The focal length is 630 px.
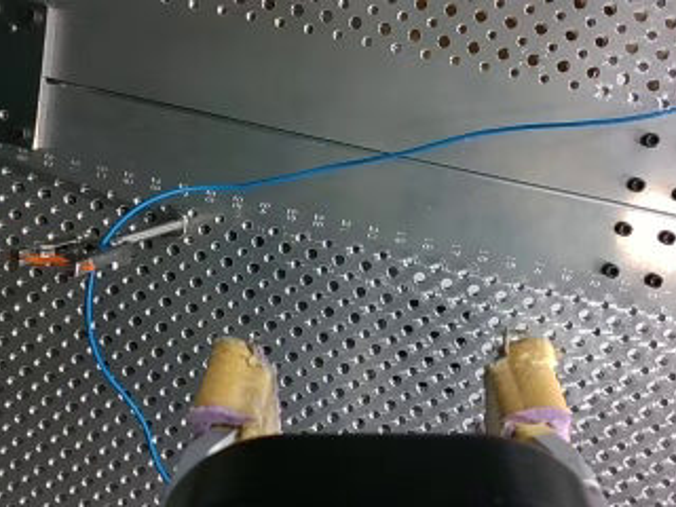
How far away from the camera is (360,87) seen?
43.6 centimetres

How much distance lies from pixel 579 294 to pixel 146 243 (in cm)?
31.6

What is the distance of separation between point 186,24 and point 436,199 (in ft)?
0.681

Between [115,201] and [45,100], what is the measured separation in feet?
0.275

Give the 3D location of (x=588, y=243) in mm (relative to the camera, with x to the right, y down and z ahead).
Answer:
(173, -7, 432)

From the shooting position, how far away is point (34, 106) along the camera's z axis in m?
0.464

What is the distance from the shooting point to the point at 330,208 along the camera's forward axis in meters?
0.453

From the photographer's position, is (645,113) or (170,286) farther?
(170,286)

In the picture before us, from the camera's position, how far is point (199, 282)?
48.0cm

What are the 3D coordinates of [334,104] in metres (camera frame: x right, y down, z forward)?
(-0.002, -0.102, 0.440)

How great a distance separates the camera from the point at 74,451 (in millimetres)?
511

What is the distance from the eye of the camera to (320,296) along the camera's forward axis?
46.8cm

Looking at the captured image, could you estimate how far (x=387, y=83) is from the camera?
1.421 ft

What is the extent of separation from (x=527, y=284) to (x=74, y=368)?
1.134ft

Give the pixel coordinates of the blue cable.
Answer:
[400, 155]

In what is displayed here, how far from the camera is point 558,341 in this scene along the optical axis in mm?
446

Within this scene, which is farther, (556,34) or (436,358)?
(436,358)

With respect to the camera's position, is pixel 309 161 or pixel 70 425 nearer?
pixel 309 161
